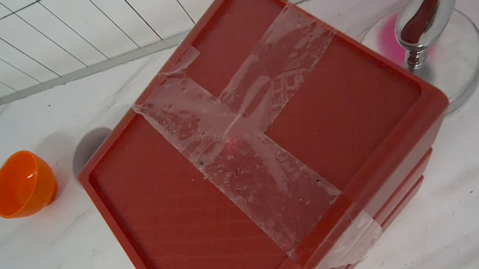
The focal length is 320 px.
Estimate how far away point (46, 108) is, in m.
0.69
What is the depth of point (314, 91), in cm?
20.7
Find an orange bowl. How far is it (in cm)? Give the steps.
Position in the image: (25, 189)
Endpoints: (24, 150), (24, 216)
Size in pixels = 216 - 150 = 66 px
True size ~ 11.7 cm
Depth = focal length * true size / size in pixels = 320 * 11.7 / 66 = 56.7 cm
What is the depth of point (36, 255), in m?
0.57
